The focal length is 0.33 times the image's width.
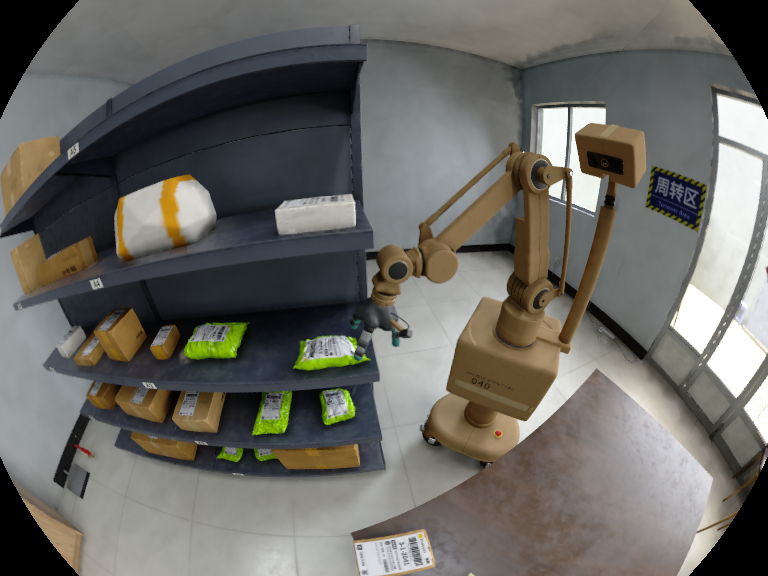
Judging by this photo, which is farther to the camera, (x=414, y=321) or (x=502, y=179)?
(x=414, y=321)

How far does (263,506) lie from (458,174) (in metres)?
3.712

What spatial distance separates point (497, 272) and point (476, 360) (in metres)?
2.561

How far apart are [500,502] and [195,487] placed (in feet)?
5.012

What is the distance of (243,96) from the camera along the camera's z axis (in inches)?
17.31

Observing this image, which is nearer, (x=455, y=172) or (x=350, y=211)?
(x=350, y=211)

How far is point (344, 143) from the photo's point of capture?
0.635 m

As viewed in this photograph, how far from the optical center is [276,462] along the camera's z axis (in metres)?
0.965

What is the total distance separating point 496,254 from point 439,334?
2138 mm

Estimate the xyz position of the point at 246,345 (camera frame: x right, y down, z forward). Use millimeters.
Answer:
(-426, 178, 690)

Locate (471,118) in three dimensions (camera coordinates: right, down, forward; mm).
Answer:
(1124, -2177, 2605)

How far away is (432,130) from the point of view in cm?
263.7

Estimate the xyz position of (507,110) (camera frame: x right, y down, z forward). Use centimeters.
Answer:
(169.5, -243.7, 257.8)

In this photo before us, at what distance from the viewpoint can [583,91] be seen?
1524 millimetres

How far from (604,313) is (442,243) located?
264.8cm

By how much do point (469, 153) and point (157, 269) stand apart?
11.154 ft

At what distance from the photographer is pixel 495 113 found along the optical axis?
8.504 feet

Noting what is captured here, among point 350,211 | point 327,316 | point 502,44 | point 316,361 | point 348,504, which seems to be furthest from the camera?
point 502,44

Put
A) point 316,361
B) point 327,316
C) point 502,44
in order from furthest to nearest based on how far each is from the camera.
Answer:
point 502,44
point 327,316
point 316,361

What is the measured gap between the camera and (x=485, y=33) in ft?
5.013

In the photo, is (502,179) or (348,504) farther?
(348,504)

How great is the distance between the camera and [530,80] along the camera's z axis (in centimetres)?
220.1

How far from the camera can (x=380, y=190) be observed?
292.6 centimetres
